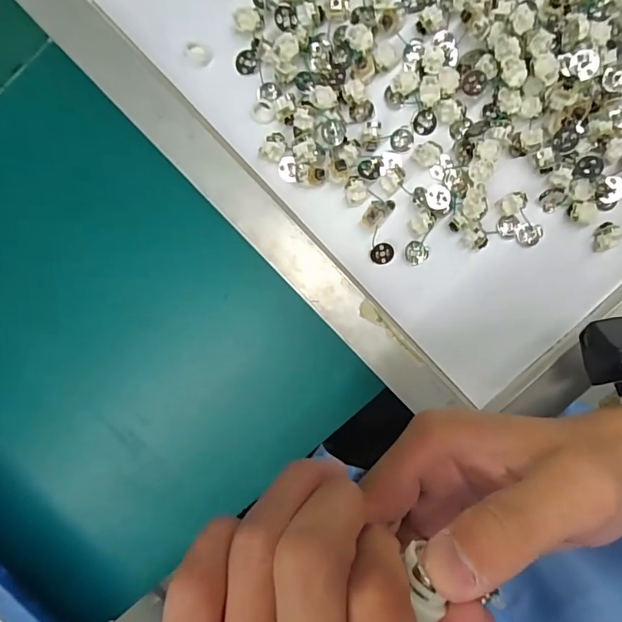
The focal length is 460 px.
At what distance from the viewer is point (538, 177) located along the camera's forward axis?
279 mm

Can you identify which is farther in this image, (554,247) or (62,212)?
(62,212)

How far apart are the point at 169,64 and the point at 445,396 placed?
10.54 inches

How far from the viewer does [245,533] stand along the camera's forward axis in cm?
12.9

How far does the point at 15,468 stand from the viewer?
376mm

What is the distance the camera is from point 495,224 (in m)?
0.287

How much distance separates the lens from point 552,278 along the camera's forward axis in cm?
28.7

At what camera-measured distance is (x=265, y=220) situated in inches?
11.18

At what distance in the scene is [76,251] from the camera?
0.405 metres

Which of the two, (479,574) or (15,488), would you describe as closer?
(479,574)

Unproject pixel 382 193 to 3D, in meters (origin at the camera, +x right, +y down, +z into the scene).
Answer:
(0.047, -0.075, 0.293)

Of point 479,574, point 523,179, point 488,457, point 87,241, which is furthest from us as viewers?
point 87,241

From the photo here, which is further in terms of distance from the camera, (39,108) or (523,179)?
(39,108)

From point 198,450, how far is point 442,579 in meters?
0.409

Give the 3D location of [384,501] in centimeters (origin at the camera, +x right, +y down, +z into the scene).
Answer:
(2.7, 6.9, 16.1)

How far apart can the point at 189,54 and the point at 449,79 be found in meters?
0.160

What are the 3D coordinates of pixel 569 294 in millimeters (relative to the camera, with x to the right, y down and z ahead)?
(171, -11, 286)

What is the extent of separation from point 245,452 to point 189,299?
0.183 m

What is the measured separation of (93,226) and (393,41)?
28.2 centimetres

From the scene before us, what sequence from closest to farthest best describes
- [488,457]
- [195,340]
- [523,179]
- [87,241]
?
[488,457] → [523,179] → [87,241] → [195,340]

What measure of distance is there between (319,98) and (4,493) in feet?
1.209

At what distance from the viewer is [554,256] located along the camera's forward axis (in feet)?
0.937

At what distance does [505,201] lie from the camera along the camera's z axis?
27.7cm
